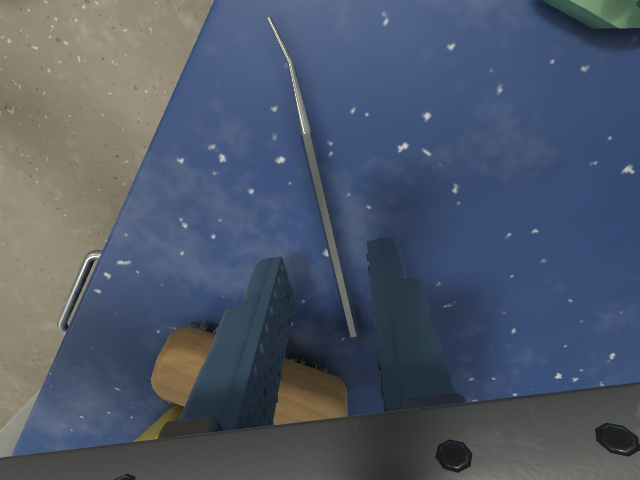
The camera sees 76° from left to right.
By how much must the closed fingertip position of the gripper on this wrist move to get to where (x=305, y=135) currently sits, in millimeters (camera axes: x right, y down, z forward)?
(-9, -53, 11)

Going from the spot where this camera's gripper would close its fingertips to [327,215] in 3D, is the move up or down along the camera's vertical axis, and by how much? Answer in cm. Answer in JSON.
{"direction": "up", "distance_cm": 2.2}

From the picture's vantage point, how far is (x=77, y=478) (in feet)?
0.220

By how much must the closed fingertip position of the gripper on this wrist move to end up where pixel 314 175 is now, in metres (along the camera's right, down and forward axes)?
(-0.006, -0.039, 0.019)

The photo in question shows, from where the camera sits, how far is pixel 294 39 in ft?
0.508

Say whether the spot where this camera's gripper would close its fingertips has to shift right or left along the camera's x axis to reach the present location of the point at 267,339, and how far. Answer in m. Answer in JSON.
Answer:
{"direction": "left", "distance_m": 0.018}

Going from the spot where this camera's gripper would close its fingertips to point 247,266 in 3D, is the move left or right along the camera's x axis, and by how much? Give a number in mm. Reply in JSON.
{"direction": "left", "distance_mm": 39}

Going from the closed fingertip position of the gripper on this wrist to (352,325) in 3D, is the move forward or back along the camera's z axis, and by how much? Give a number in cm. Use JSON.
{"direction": "forward", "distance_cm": 5.3}

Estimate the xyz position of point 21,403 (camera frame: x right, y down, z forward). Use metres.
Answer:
(-1.041, 0.570, 1.437)

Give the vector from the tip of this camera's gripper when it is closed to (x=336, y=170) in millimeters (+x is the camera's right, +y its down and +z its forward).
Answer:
(4, -41, 23)

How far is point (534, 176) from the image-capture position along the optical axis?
174mm

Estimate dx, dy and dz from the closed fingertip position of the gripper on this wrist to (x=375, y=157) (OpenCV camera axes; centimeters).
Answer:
(2.0, -4.6, 2.0)

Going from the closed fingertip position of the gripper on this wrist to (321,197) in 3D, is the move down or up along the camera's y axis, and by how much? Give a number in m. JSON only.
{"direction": "up", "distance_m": 0.030}

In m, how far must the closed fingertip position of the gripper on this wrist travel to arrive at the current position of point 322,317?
0.065

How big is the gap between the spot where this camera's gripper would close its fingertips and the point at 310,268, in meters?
0.046

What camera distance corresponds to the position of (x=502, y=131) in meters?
0.166

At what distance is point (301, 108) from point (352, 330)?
0.111m

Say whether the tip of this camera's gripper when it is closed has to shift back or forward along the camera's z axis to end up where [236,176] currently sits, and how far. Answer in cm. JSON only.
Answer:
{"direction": "forward", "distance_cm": 2.6}

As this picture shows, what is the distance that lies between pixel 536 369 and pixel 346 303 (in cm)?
11.2
